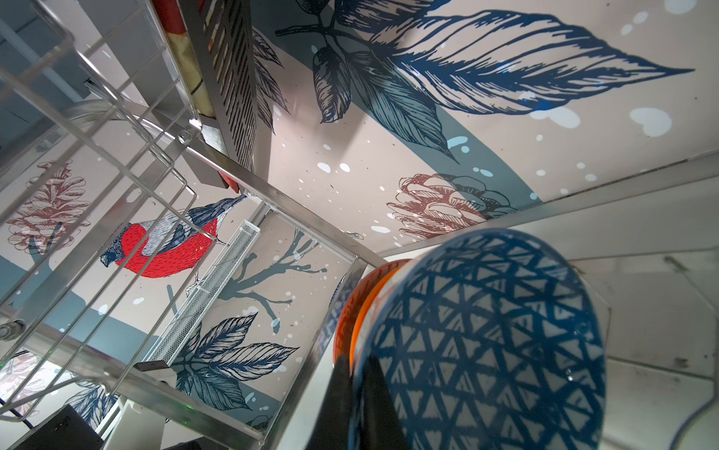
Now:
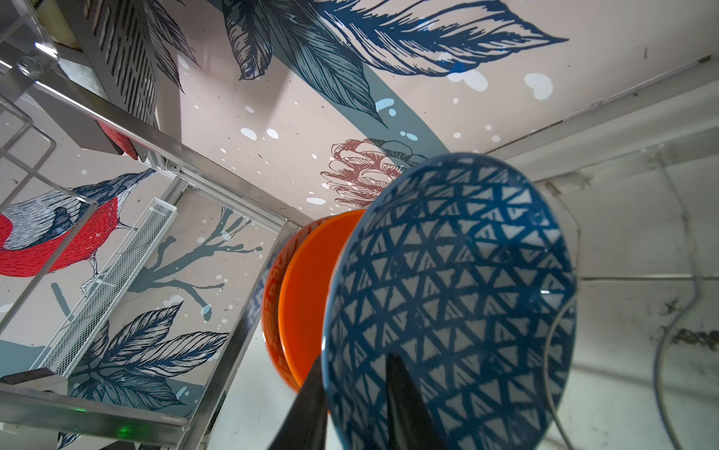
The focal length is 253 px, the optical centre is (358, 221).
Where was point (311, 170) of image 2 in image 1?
[377, 201]
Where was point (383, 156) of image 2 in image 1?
[453, 191]
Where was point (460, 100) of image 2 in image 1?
[544, 137]
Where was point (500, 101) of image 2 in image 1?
[597, 138]
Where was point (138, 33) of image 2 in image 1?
[249, 94]
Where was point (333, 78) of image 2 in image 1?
[405, 119]
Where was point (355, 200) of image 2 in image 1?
[420, 231]
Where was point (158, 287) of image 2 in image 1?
[239, 297]
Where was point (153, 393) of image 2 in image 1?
[228, 393]
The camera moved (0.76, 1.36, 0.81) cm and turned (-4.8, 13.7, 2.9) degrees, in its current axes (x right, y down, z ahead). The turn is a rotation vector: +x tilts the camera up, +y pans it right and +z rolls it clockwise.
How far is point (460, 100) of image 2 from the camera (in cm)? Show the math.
Match in image 1: (544, 137)
Lens distortion: small, but non-square pixels can throw off triangulation
Estimated depth ≈ 27.2 cm
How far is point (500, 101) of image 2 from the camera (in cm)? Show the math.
Match in image 1: (597, 138)
Lens distortion: small, but non-square pixels can throw off triangulation
Estimated depth ≈ 25.5 cm
